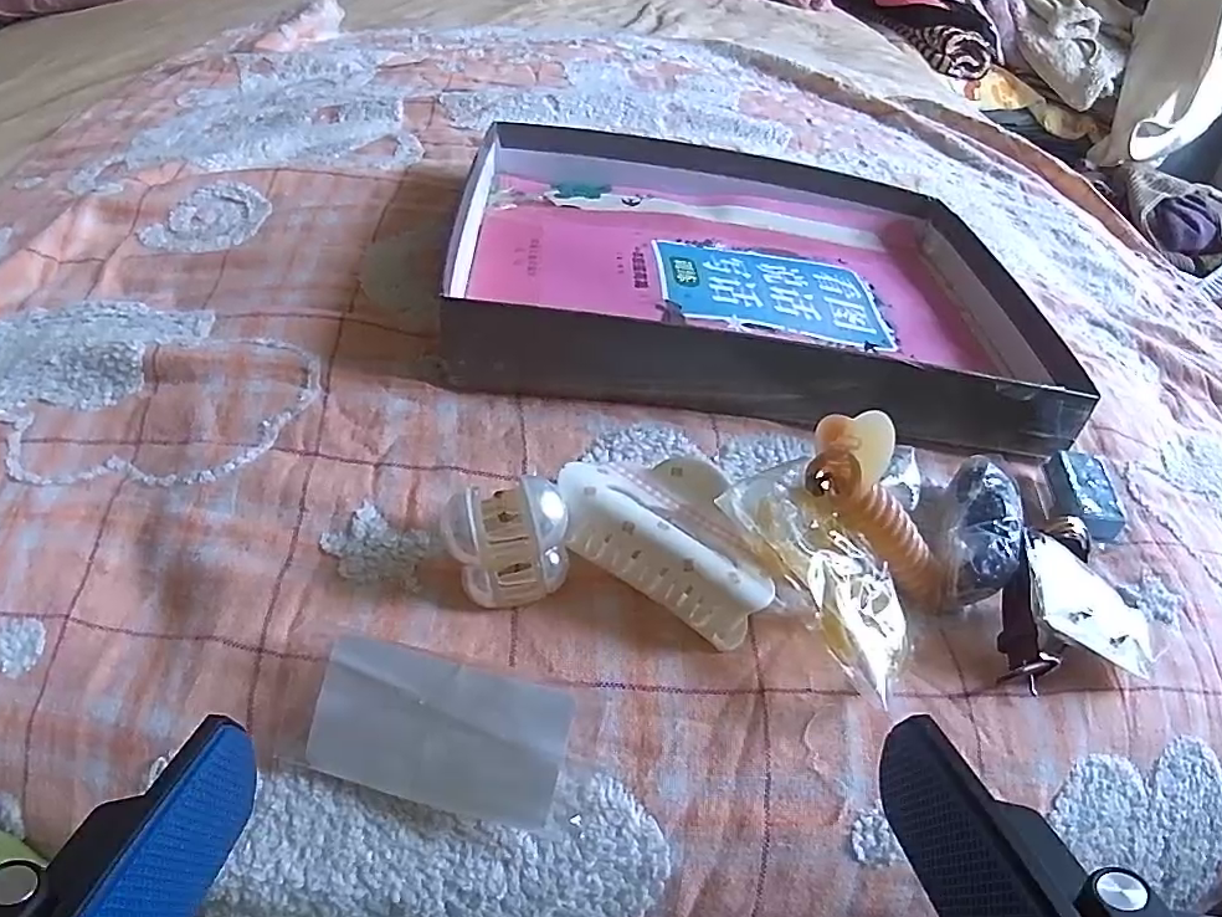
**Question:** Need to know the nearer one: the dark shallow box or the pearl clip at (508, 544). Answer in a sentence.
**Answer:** The nearer one is the pearl clip.

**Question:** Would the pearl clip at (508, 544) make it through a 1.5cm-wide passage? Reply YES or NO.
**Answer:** NO

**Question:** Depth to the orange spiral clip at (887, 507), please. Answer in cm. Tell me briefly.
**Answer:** About 24.6cm.

